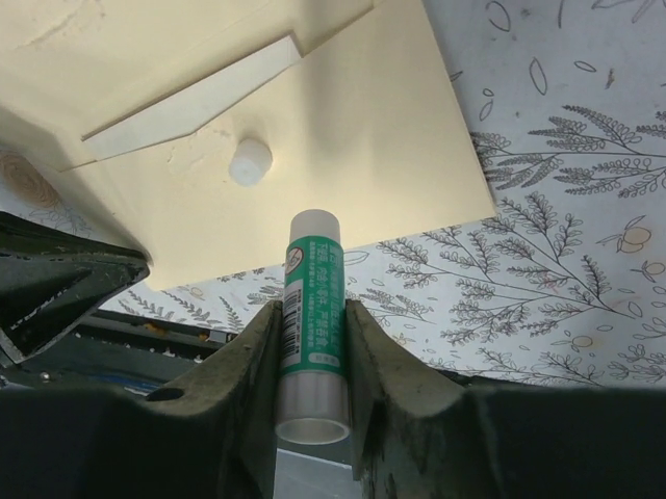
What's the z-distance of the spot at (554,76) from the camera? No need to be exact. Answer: 152 mm
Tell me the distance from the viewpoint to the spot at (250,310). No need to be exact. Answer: 283 mm
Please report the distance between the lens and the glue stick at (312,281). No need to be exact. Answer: 133 mm
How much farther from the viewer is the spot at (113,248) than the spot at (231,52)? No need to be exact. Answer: 79 mm
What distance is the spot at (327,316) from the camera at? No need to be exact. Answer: 126 mm
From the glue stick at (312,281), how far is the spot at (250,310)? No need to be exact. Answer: 159 mm
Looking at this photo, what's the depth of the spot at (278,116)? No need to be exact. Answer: 187 mm
